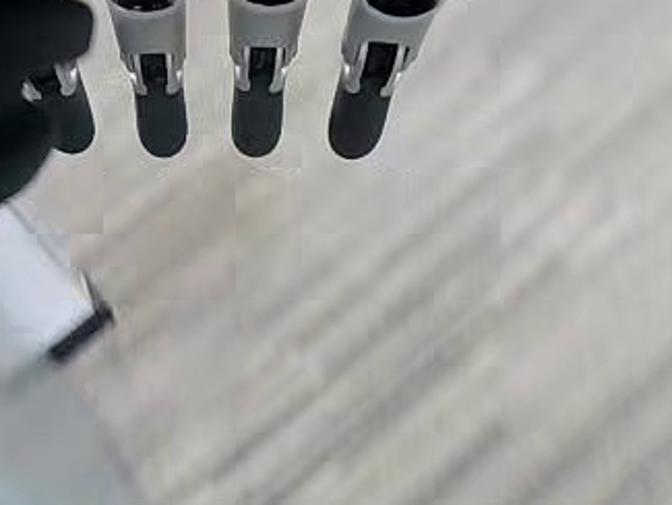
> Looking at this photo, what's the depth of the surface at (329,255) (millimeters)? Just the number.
1030
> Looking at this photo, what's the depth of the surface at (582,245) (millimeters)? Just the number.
911
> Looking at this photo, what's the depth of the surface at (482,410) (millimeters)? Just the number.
796
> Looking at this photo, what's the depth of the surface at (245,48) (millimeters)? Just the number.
154
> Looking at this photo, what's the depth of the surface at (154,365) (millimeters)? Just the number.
988
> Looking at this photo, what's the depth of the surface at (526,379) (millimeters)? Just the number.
808
